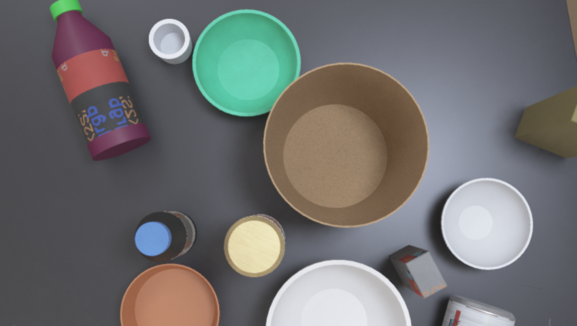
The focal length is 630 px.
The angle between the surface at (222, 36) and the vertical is 40 deg.
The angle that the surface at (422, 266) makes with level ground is 0 deg.
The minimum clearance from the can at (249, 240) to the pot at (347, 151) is 2.1 centimeters.
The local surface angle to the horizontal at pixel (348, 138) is 0 deg.
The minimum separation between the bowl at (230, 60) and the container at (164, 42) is 0.8 centimeters.
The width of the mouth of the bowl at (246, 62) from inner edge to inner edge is 10.6 centimeters.
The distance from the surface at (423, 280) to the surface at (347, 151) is 17.0 centimeters.
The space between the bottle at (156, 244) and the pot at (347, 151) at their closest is 9.6 centimeters.
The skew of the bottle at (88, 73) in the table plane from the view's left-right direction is 67 deg.
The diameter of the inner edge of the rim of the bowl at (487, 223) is 8.8 centimeters.
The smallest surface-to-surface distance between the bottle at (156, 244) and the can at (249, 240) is 4.2 centimeters.
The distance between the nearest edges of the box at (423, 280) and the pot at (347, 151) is 4.9 centimeters.
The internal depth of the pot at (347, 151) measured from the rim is 12.5 centimeters.
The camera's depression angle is 86 deg.
